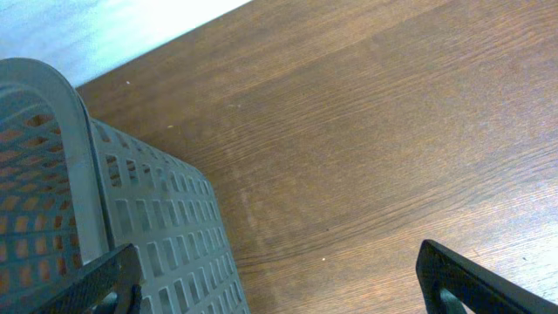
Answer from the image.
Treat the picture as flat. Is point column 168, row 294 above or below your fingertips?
below
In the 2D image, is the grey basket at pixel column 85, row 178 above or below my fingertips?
above
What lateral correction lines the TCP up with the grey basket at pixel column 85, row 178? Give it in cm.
11.5 centimeters left
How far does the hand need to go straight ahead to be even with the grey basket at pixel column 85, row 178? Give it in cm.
7.4 centimeters
